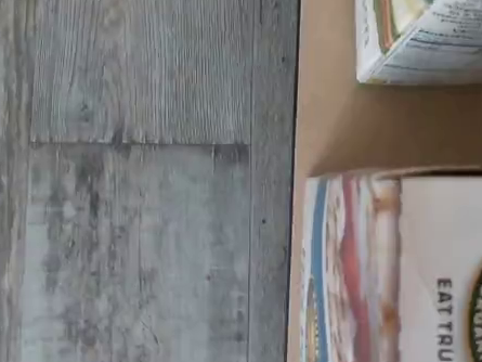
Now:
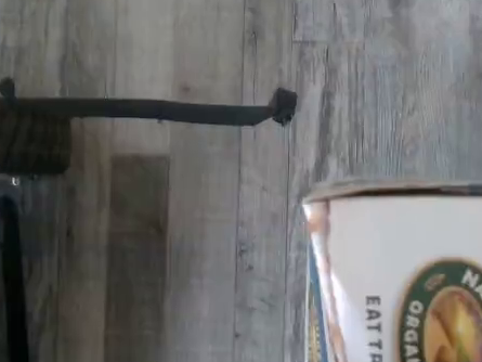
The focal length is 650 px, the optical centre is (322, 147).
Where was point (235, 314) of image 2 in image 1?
out of view
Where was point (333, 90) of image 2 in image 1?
out of view
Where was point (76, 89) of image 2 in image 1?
out of view
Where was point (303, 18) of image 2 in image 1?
out of view
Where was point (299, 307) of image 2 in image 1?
out of view
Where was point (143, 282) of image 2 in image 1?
out of view
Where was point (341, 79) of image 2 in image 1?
out of view
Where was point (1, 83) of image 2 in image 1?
out of view
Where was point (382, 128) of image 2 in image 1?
out of view
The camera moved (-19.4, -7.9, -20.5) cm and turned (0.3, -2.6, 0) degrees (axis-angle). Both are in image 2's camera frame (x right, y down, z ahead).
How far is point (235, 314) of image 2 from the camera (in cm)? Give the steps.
Match in image 1: out of view, so can't triangulate
Depth ≈ 60.9 cm
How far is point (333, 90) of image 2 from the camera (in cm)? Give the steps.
Match in image 1: out of view, so can't triangulate
Depth ≈ 62.0 cm
